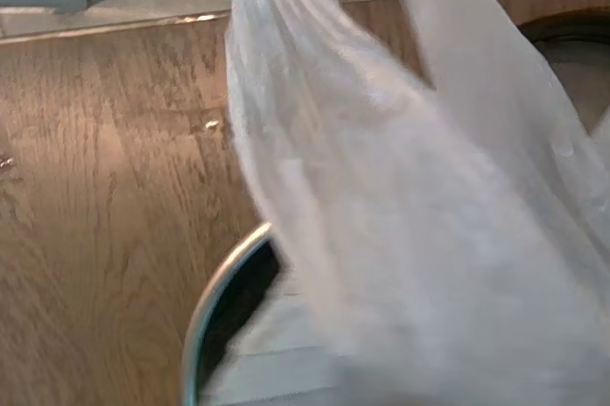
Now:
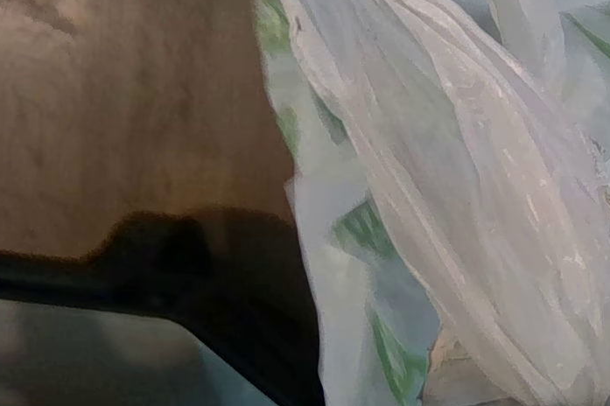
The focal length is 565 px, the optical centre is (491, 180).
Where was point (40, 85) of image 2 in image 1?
[138, 332]
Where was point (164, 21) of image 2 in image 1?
[221, 244]
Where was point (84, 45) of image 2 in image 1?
[160, 286]
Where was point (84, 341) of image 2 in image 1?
out of view
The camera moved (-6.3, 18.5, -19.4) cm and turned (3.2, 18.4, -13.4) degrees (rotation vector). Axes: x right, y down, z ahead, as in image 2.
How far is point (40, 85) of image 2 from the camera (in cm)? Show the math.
Same point in image 1: (138, 332)
Lens distortion: small
Without the rotation = (138, 332) rotated by (-3.2, -18.4, 13.4) degrees = (-246, 281)
Parallax in x = -246 − 40 = -286 px
Pixels from centre = -246 − 491 = -737 px
Depth = (focal length × move right − pixels from centre × move ahead) / parallax = (565 × (-6.3) − (-737) × (-19.4)) / (-286) = (-3559.5 − 14297.8) / (-286) = -17857.3 / (-286) = 62.4 cm
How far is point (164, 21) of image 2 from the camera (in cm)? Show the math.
Same point in image 1: (221, 244)
Lens distortion: small
Without the rotation = (221, 244) rotated by (-3.2, -18.4, 13.4) degrees = (-69, 190)
Parallax in x = -69 − 164 = -233 px
Pixels from centre = -69 − 491 = -560 px
Depth = (focal length × move right − pixels from centre × move ahead) / parallax = (565 × (-6.3) − (-560) × (-19.4)) / (-233) = (-3559.5 − 10864) / (-233) = -14423.5 / (-233) = 61.9 cm
